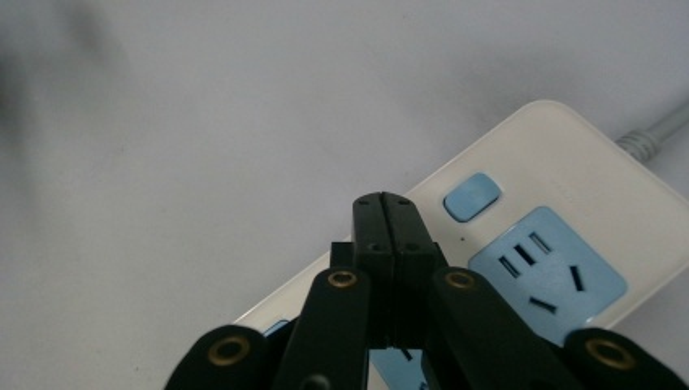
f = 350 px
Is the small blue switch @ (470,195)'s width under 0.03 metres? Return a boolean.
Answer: true
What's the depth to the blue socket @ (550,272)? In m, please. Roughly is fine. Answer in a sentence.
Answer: From the viewpoint of this photo, the blue socket @ (550,272) is 0.11 metres away.
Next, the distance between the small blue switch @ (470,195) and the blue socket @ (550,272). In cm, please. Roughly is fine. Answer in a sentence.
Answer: The vector from the small blue switch @ (470,195) to the blue socket @ (550,272) has a length of 3 centimetres.
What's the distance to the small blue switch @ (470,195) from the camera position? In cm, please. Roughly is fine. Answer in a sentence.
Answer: Looking through the camera, the small blue switch @ (470,195) is about 12 centimetres away.
